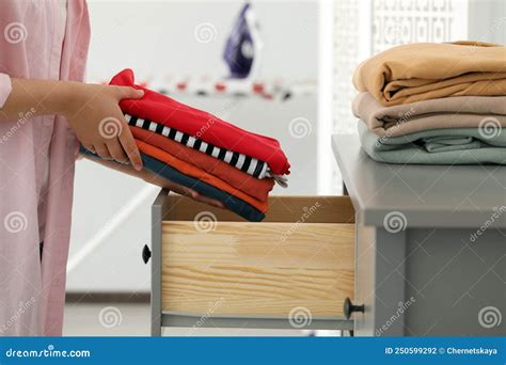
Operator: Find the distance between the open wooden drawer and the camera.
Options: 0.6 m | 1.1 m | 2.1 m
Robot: 2.1 m
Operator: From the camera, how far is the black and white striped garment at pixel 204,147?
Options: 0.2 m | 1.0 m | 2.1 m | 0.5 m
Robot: 2.1 m
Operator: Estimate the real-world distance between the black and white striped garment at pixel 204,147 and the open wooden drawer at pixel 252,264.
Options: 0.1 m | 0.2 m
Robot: 0.2 m
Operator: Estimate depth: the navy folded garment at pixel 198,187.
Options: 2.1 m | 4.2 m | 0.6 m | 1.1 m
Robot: 2.1 m
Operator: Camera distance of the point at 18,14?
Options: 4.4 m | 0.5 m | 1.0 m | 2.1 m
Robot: 2.1 m
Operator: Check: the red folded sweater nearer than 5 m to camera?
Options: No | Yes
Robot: Yes
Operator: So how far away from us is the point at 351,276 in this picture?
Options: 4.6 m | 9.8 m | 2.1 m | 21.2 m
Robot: 2.1 m
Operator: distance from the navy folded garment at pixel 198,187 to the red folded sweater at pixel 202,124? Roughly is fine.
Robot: 0.1 m
